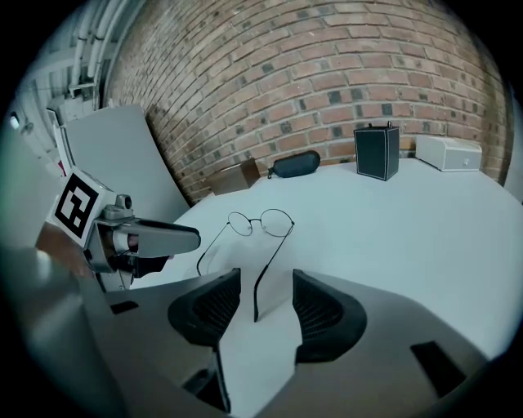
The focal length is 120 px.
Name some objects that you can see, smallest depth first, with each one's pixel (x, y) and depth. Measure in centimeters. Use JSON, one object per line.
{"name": "round wire eyeglasses", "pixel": [274, 222], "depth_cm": 24.6}
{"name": "brown box", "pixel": [239, 176], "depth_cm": 45.4}

